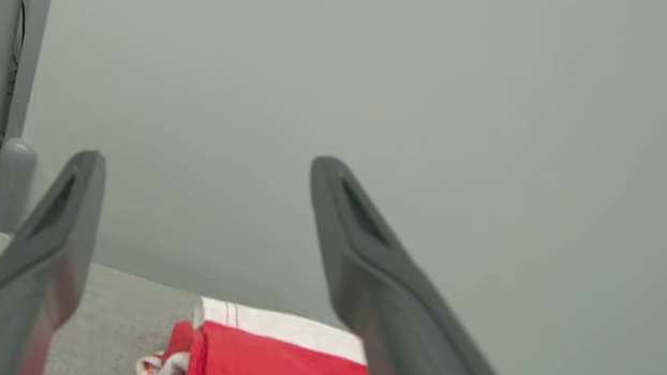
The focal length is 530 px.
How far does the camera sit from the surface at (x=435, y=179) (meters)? 0.605 meters from the camera.
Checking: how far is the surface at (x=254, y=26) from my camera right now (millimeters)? 479 millimeters, roughly.
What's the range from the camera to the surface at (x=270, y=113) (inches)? The camera is 21.0 inches from the surface at (x=270, y=113).
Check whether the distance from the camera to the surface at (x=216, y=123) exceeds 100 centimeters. no
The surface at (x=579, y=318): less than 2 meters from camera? yes
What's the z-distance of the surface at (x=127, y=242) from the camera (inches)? I'd estimate 24.1 inches.
